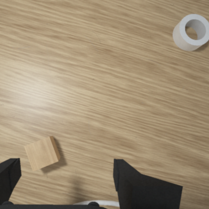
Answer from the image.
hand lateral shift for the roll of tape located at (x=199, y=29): right 18.3 centimetres
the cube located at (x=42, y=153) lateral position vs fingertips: left 4.1 centimetres
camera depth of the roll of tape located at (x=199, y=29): 28.0 centimetres
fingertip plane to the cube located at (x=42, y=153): 8.5 centimetres
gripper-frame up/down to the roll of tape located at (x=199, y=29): up 11.6 centimetres
